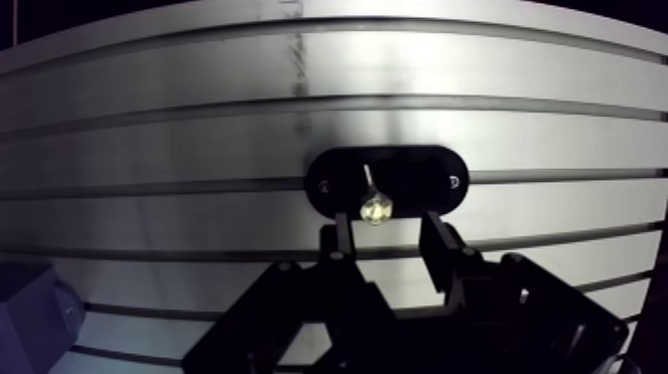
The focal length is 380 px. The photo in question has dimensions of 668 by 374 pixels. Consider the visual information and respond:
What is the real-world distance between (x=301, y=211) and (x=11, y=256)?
278mm

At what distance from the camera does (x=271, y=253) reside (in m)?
0.26

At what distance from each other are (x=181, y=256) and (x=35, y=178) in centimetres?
14.2

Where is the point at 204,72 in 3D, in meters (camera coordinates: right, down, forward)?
(-0.073, -0.075, 0.227)

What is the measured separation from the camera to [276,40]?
22.2 cm

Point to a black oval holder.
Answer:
[417, 182]

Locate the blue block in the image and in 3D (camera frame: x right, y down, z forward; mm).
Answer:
(26,307), at (-226, 90, 219)

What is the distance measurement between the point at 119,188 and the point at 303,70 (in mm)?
157

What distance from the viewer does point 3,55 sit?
0.22 meters

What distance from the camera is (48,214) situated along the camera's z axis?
252mm

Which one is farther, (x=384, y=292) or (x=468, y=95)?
(x=384, y=292)

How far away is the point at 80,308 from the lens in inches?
10.45

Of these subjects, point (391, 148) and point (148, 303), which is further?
point (148, 303)

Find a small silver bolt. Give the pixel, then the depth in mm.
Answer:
(375, 207), 195 mm

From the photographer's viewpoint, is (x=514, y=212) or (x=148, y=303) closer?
(x=514, y=212)

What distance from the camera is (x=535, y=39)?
0.22 metres

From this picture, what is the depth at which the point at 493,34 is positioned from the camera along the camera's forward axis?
8.75 inches

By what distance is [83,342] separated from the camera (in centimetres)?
28.1

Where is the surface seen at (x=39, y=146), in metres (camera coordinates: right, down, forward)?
(-0.220, -0.035, 0.239)

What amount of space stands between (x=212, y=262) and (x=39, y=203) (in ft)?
0.52

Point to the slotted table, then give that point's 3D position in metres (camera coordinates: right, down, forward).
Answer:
(496, 119), at (0.117, -0.047, 0.231)
